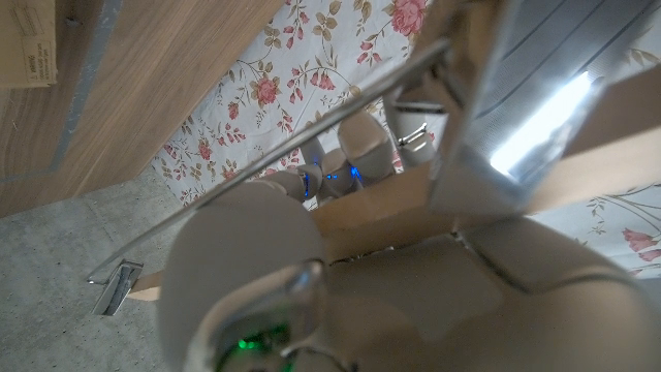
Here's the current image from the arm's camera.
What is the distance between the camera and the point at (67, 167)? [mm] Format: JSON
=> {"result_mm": 552}
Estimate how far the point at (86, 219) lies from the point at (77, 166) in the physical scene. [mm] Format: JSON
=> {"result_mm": 211}
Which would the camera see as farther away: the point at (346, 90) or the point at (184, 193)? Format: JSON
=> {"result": "point at (184, 193)"}
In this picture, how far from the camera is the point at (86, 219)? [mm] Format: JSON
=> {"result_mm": 693}
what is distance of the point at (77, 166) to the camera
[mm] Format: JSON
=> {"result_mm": 570}
